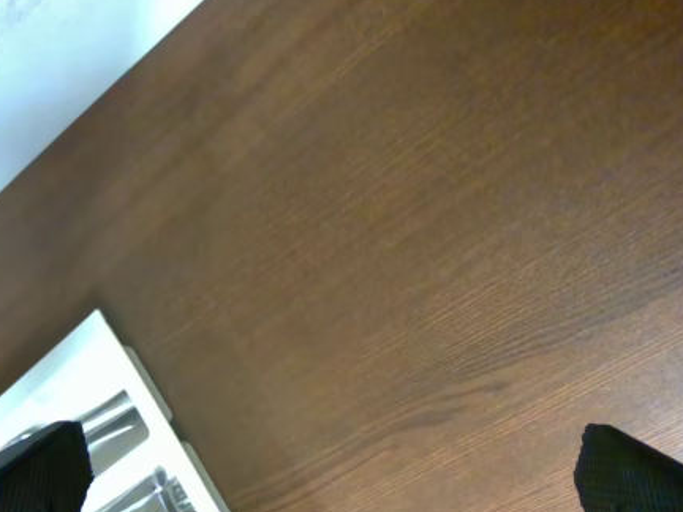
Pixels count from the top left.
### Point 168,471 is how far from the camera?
The depth is 45.1 centimeters.

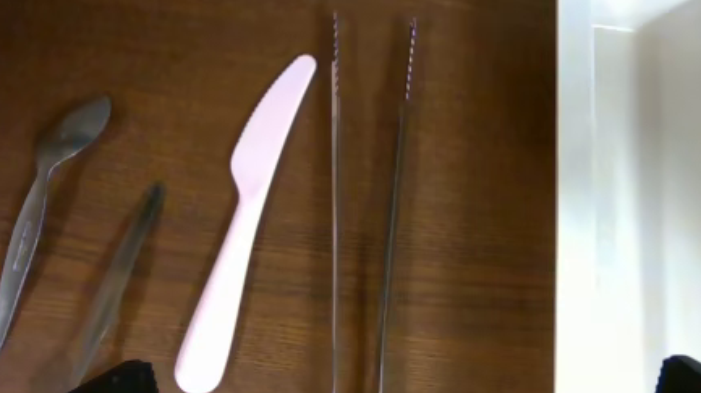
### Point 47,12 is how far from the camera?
The depth is 28.6 centimeters.

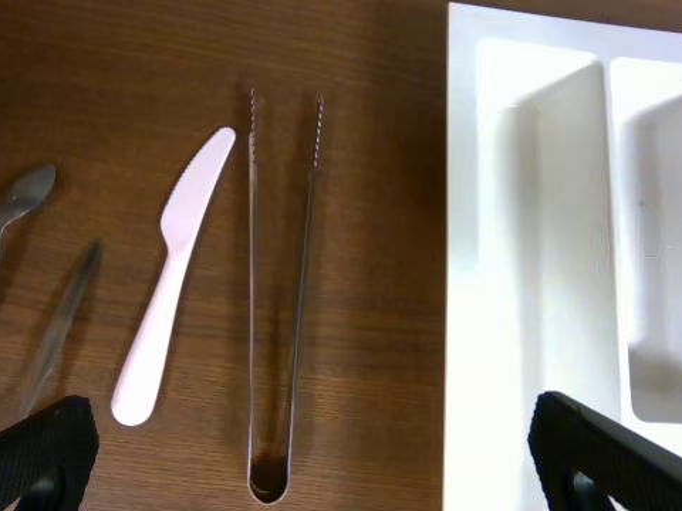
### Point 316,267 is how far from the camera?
The depth is 26.6 centimeters.

